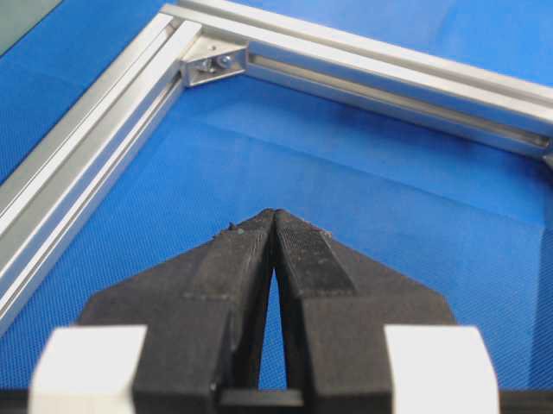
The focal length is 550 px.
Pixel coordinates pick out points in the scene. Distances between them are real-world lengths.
Measured point to point, the spot at pixel (149, 197) and the spot at pixel (145, 280) are 17.9cm apart.
The estimated distance from the spot at pixel (537, 44) to the spot at pixel (117, 237) is 29.0cm.
Depth comparison of the spot at pixel (33, 78) and the spot at pixel (149, 197): the farther is the spot at pixel (33, 78).
The spot at pixel (537, 44) appears at a camera distance of 35.4cm.
Of the spot at pixel (117, 237) and the spot at pixel (145, 280), the one farther from the camera is the spot at pixel (117, 237).
Looking through the camera, the spot at pixel (265, 27) is about 30.6cm away.
Judging by eye, the spot at pixel (344, 35) is 29.7cm from the camera.
